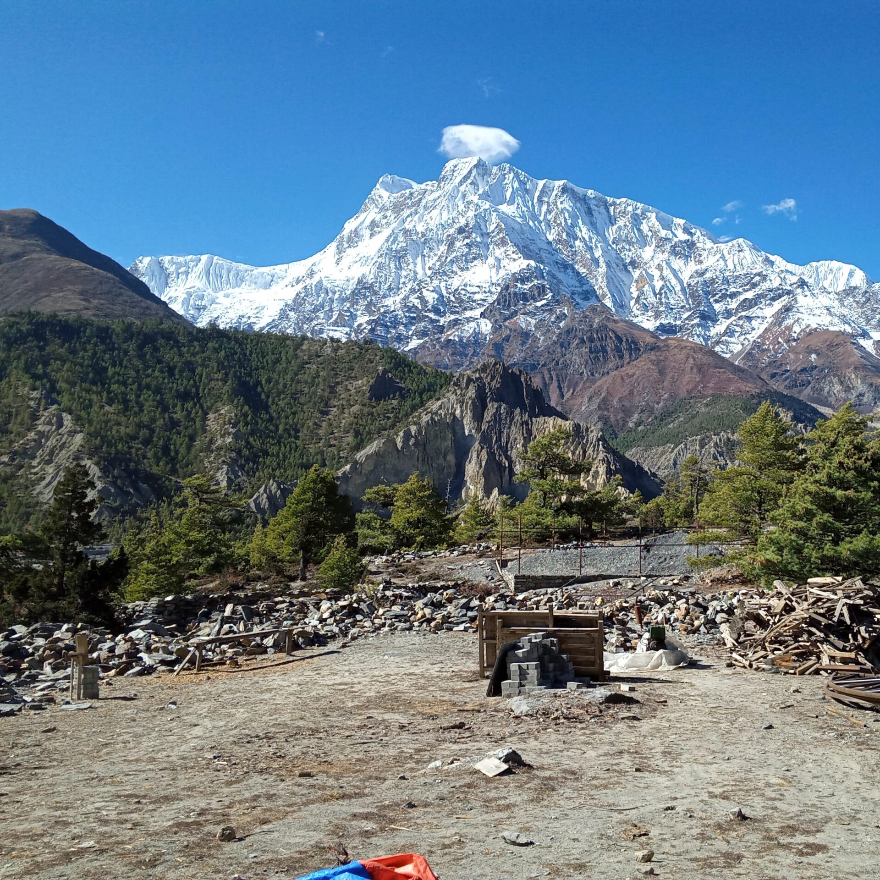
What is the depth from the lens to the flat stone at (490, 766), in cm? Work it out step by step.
Edge pixels: (479, 771), (508, 763)
Real size across the line of sight ≈ 29.4 cm
Apparent size = √((508 - 479)² + (771 - 763)²) = 30 px
Focal length ≈ 950 px
Depth = focal length × real size / apparent size = 950 × 29.4 / 30 = 931.0 cm
